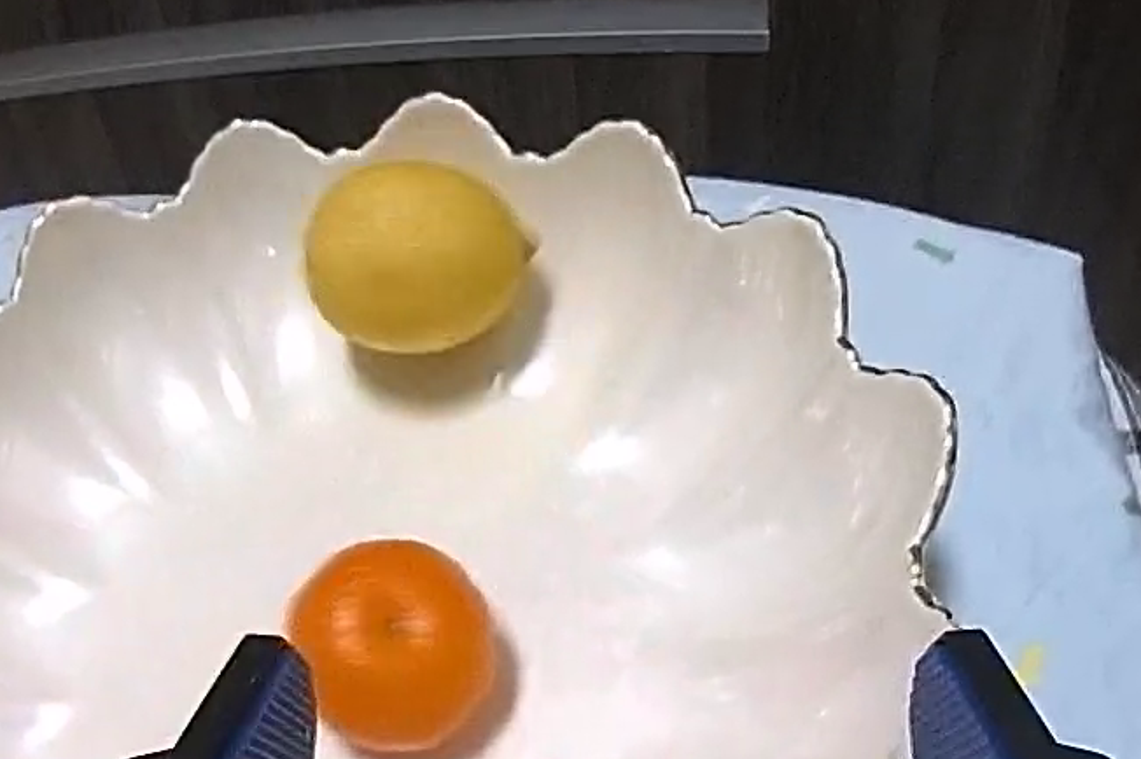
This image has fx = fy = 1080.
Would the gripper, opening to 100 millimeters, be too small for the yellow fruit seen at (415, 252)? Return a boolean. False
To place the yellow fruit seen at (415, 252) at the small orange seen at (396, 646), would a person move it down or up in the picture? down
